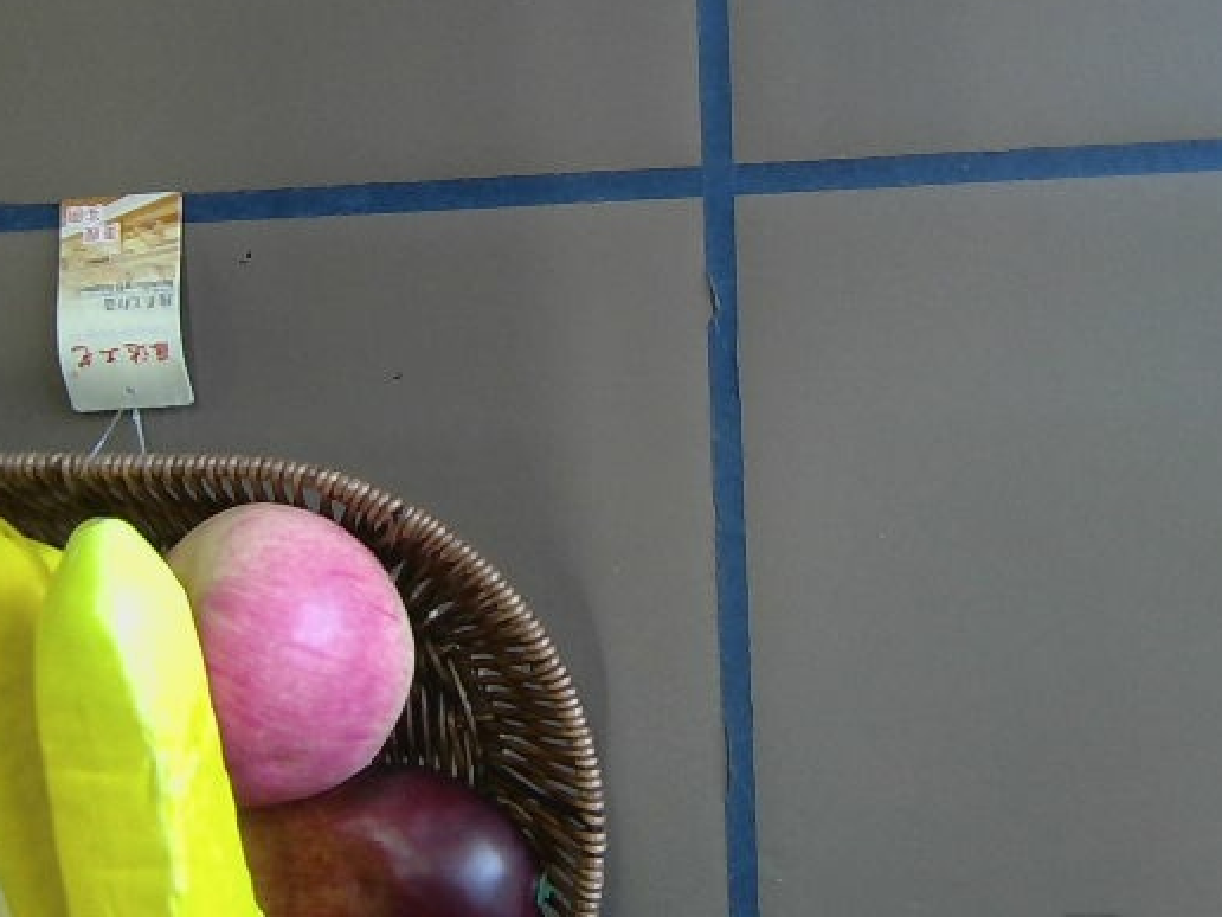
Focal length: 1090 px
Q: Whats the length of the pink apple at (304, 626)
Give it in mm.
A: 81 millimetres
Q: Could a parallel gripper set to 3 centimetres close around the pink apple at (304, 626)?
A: no
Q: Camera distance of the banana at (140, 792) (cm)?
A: 25.5 centimetres
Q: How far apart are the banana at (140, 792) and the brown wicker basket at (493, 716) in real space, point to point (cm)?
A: 12.8 centimetres
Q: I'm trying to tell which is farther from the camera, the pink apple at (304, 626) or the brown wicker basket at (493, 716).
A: the brown wicker basket
